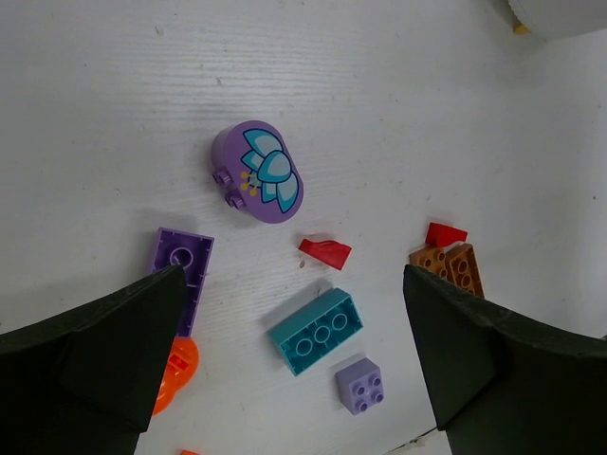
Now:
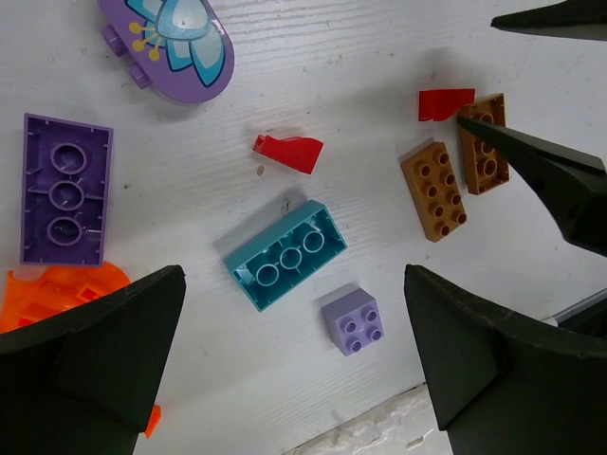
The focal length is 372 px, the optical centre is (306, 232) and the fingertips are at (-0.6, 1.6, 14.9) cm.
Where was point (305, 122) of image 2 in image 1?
[337, 230]
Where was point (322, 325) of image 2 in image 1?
[335, 388]
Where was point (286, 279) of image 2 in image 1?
[317, 350]
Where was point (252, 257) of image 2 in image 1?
[295, 333]
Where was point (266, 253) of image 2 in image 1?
[304, 330]
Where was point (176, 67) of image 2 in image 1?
[266, 200]
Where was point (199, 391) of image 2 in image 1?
[234, 443]
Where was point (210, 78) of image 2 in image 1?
[286, 207]
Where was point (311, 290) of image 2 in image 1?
[331, 359]
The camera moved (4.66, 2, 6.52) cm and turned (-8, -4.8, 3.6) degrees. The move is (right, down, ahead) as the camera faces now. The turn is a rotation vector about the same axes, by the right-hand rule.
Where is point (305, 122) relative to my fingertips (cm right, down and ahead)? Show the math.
Match in image 1: (337, 230)
Lens distortion: small
Without the rotation = (337, 230) rotated by (8, 4.8, -3.6) degrees = (367, 174)
Shift in x = 367 - 305 = 62 px
Pixels from centre = 367 - 306 = 61 px
Depth = (focal length * move right - pixels from centre * move ahead) / shift = (372 * 4.66 - 61 * 6.52) / 62 = (1733.52 - 397.72) / 62 = 1335.8 / 62 = 21.5 cm
Right of the camera = (x - centre x) * depth / focal length = (305 - 306) * 21.5 / 372 = -0.1 cm
Down from the camera = (y - centre y) * depth / focal length = (122 - 232) * 21.5 / 372 = -6.4 cm
From the fingertips = (right, down, depth) - fingertips = (-0.1, -6.4, 21.5) - (-0.6, 1.6, 14.9) = (0.5, -8.0, 6.6) cm
Between the fingers? no
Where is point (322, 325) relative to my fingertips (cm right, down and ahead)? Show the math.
Match in image 1: (335, 388)
Lens distortion: small
Without the rotation = (335, 388) rotated by (8, 4.8, -3.6) degrees = (372, 328)
Shift in x = 372 - 322 = 50 px
Pixels from centre = 372 - 306 = 66 px
Depth = (focal length * move right - pixels from centre * move ahead) / shift = (372 * 4.66 - 66 * 6.52) / 50 = (1733.52 - 430.32) / 50 = 1303.2 / 50 = 26.1 cm
Right of the camera = (x - centre x) * depth / focal length = (322 - 306) * 26.1 / 372 = 1.1 cm
Down from the camera = (y - centre y) * depth / focal length = (325 - 232) * 26.1 / 372 = 6.5 cm
From the fingertips = (right, down, depth) - fingertips = (1.1, 6.5, 26.1) - (-0.6, 1.6, 14.9) = (1.7, 4.9, 11.2) cm
Between the fingers? no
